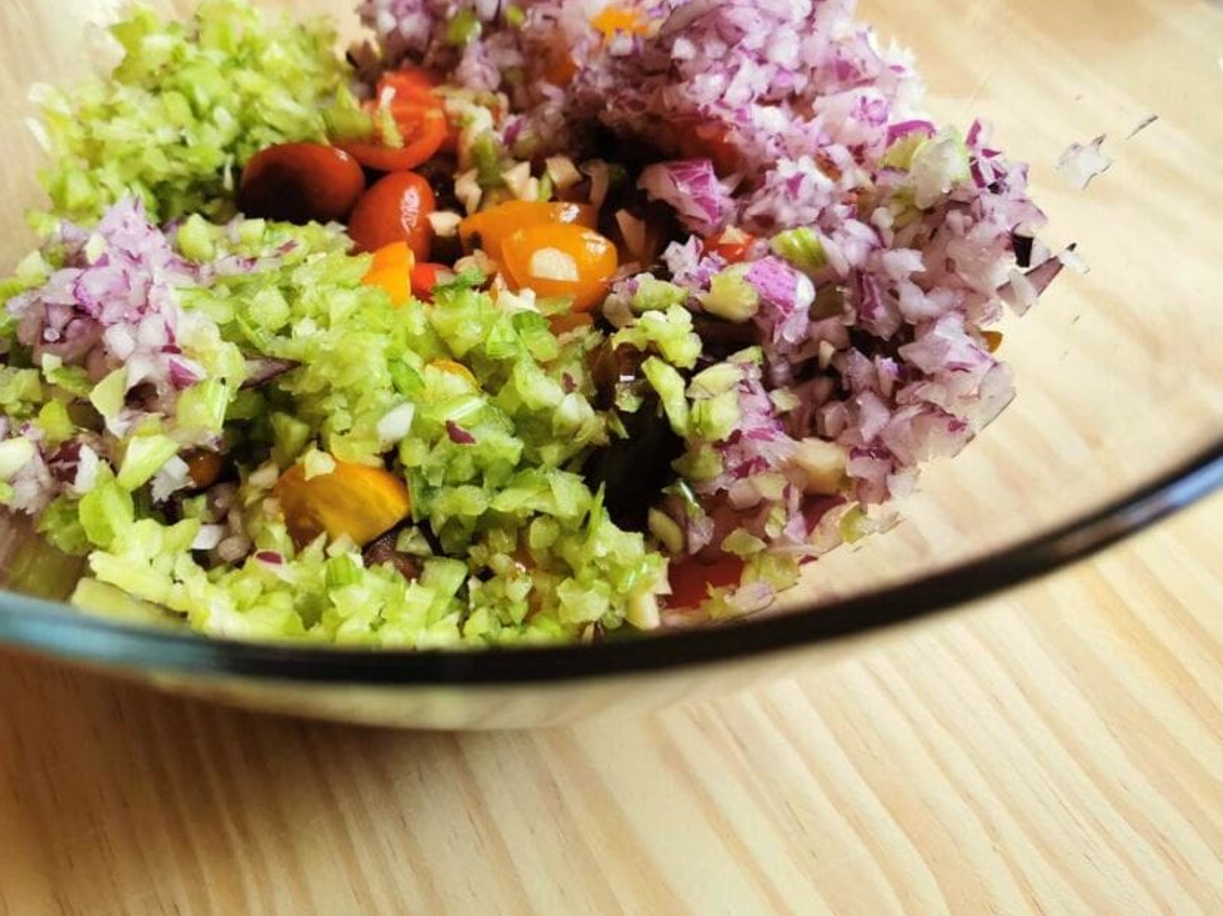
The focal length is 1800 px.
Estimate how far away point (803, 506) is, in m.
0.276
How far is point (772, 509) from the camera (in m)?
0.273
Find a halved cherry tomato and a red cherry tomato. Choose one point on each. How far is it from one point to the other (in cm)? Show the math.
Halved cherry tomato: pixel (518, 221), depth ≈ 30.9 cm
Red cherry tomato: pixel (299, 184), depth ≈ 32.1 cm
Gap across the image ≈ 3.9 cm
Depth gap = 32.1 - 30.9 = 1.2 cm
Distance = √(gap across the image² + depth gap²) = √(3.9² + 1.2²) = 4.1 cm
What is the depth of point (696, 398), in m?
0.277
